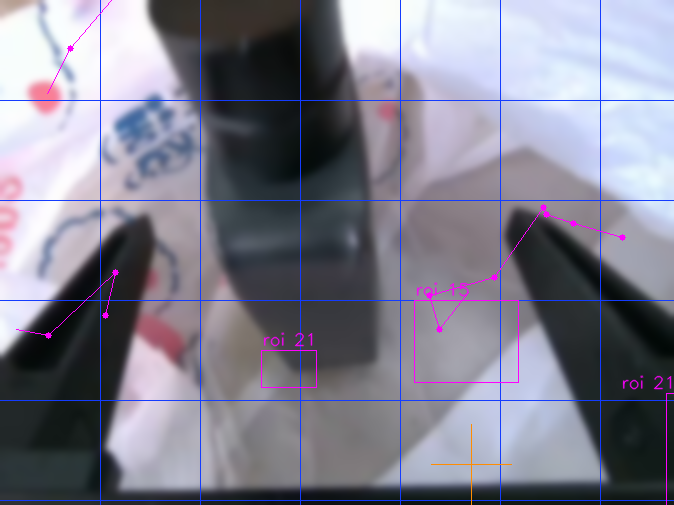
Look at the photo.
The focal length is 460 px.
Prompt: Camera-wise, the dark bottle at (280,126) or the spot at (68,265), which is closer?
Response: The dark bottle at (280,126).

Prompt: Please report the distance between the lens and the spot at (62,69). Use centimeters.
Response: 15.4 cm.

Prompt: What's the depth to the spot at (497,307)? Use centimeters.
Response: 17.7 cm.

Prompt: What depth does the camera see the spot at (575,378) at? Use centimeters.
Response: 9.9 cm.

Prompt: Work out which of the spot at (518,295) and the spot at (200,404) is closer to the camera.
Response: The spot at (200,404).

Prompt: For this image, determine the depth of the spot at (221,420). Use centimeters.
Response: 15.7 cm.

